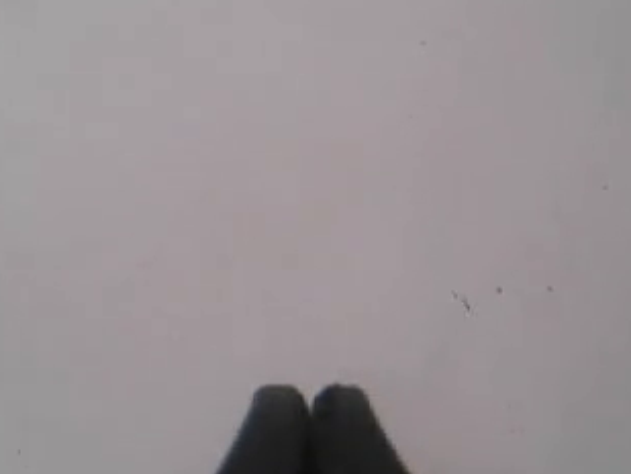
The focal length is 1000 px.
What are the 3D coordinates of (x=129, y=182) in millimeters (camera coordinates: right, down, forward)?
(-70, -21, 378)

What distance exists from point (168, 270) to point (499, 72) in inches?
7.59

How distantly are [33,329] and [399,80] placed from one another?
199 mm

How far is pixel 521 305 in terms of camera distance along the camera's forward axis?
14.64 inches

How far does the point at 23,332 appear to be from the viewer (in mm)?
328

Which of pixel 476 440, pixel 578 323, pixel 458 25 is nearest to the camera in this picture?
pixel 476 440

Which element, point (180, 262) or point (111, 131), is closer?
point (180, 262)

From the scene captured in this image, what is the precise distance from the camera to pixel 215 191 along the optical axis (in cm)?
38.3

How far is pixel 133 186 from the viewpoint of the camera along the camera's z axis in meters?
0.38

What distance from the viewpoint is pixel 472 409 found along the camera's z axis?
33.9cm

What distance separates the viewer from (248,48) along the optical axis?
44.2 centimetres

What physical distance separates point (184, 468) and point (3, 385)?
0.06 metres

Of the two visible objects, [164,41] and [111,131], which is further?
[164,41]

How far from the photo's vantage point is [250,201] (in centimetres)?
38.2

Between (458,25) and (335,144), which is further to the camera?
(458,25)

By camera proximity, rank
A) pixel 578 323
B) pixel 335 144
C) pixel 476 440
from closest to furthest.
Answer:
pixel 476 440, pixel 578 323, pixel 335 144

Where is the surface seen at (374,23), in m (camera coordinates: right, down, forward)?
(0.028, -0.100, 0.468)

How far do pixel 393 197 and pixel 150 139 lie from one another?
9.9cm

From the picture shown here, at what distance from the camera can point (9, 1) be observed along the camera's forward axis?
17.13 inches

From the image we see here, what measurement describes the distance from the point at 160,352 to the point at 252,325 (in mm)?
33

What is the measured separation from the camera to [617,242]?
0.40m

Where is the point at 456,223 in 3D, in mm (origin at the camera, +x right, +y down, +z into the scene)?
(55, -5, 394)
